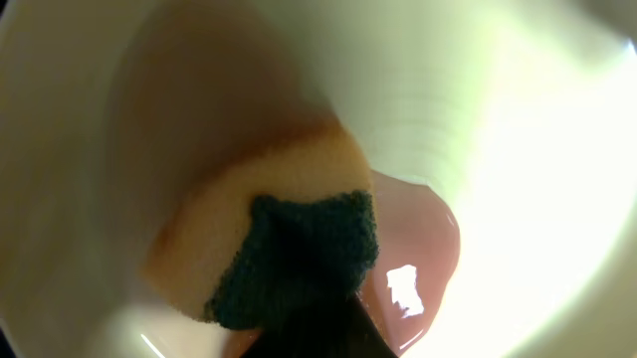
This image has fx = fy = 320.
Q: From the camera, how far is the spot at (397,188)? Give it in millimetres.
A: 104 millimetres
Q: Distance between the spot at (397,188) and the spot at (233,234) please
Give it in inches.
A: 2.1 inches
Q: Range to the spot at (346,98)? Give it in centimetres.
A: 9.3 centimetres
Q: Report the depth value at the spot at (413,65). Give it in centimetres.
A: 9.2 centimetres
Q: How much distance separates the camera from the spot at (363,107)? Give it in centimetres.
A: 9.4 centimetres
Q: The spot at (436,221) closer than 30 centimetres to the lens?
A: yes
